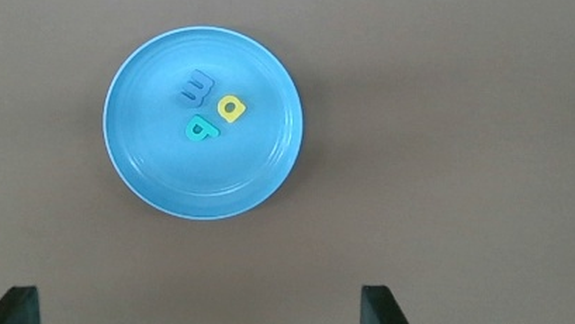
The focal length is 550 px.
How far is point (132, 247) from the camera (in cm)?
58.9
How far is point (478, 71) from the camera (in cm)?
55.5
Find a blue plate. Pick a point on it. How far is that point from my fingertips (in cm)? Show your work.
Where the fingertips would meet: at (202, 298), depth ≈ 16.4 cm
Blue plate: at (201, 107), depth ≈ 55.5 cm
Forward = object depth − fingertip depth = 55.5 − 16.4 = 39.1 cm
Right of the fingertips ≈ -2.5 cm
Down from the fingertips ≈ -4.6 cm
Total distance = √(forward² + right² + down²) = √(39.1² + (-2.5)² + (-4.6)²) = 39.4 cm
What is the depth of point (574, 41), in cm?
55.0
